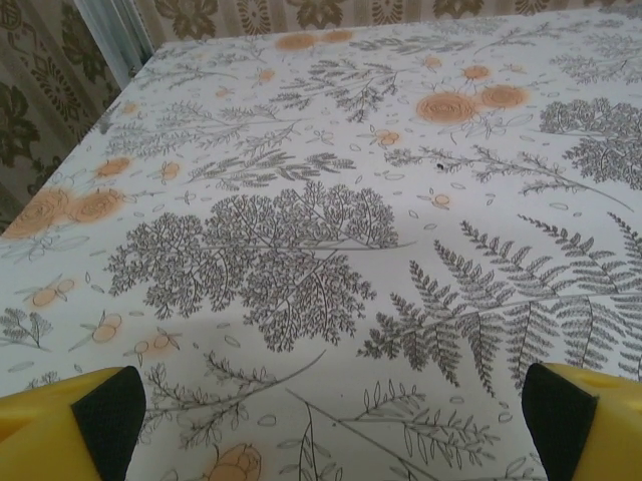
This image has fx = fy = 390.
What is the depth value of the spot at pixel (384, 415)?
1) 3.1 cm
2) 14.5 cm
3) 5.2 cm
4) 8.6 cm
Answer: 2) 14.5 cm
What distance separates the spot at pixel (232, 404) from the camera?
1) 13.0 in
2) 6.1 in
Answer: 2) 6.1 in
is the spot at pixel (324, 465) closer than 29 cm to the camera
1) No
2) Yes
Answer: 2) Yes
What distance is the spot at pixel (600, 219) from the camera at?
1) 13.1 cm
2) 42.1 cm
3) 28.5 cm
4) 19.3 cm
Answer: 4) 19.3 cm
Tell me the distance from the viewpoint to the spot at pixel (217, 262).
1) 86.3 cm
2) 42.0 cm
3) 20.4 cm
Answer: 3) 20.4 cm
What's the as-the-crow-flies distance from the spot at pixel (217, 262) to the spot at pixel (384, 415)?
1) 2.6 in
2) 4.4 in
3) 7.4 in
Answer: 2) 4.4 in
